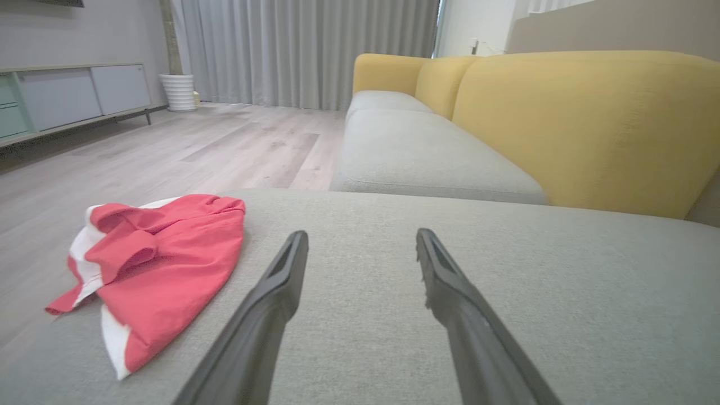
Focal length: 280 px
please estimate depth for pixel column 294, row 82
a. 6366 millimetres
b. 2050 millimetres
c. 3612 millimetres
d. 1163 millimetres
c. 3612 millimetres

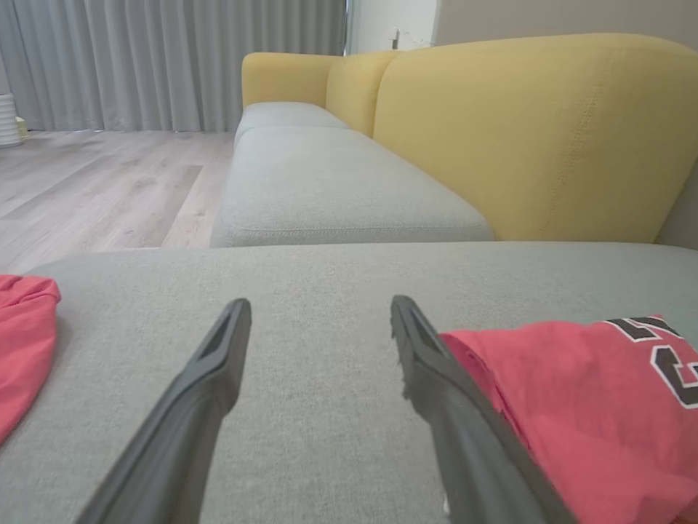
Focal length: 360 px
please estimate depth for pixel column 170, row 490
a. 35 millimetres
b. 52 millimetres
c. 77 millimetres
b. 52 millimetres

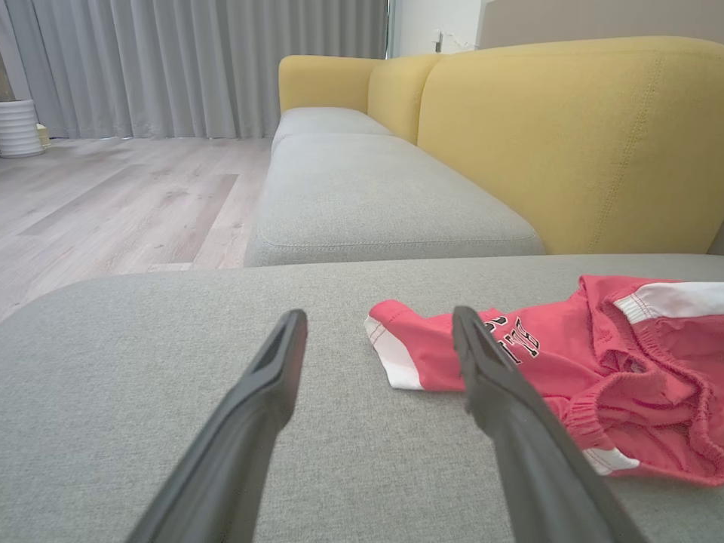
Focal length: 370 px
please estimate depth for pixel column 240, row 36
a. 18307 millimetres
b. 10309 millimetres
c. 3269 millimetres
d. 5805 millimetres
c. 3269 millimetres

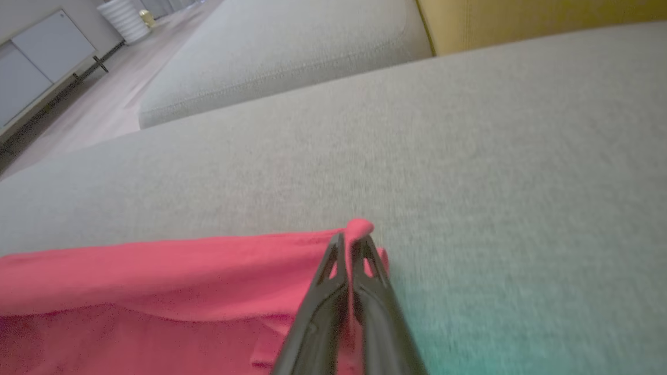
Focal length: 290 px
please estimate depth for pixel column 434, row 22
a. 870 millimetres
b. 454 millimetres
b. 454 millimetres

